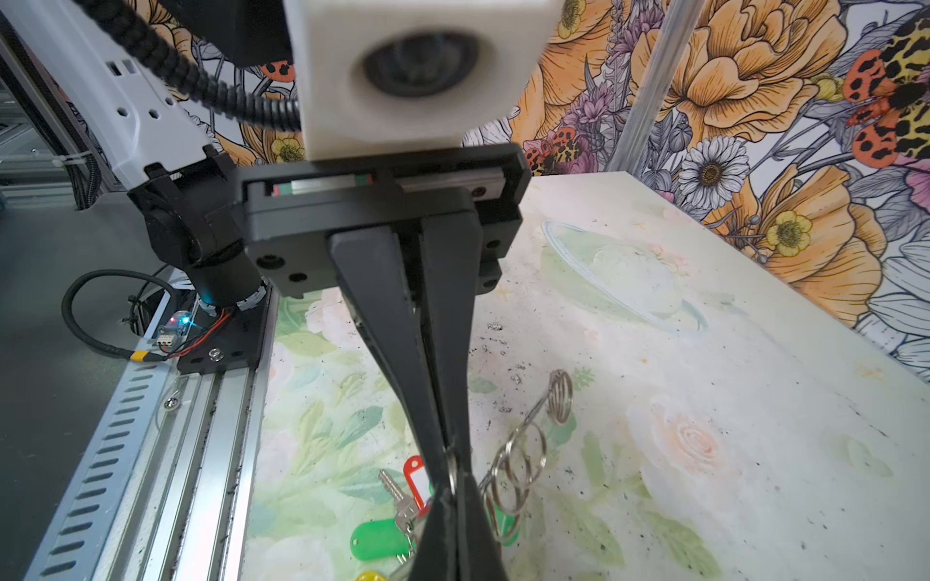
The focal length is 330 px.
**How far are the pincers' tips from the green tag @ <379, 541>? A rough figure will do. Tell me briefly.**
Close to 185mm.

